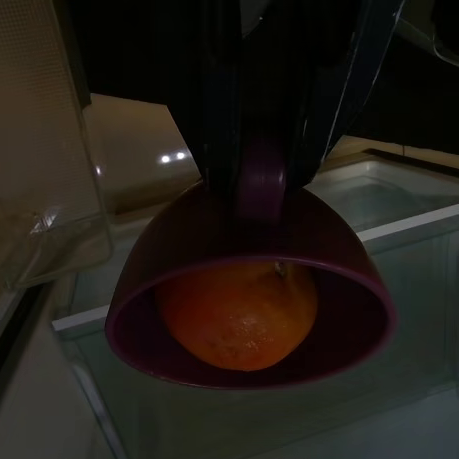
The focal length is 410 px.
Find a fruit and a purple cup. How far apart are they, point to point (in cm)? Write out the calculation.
Fruit: at (240, 315), depth ≈ 10.4 cm
Purple cup: at (133, 334), depth ≈ 11.4 cm
Gap across the image ≈ 3.0 cm
Depth gap = 11.4 − 10.4 = 1.0 cm
Distance = √(gap across the image² + depth gap²) = √(3.0² + 1.0²) = 3.2 cm
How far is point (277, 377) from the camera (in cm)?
12.8
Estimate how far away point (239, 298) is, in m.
0.10
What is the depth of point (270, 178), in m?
0.08
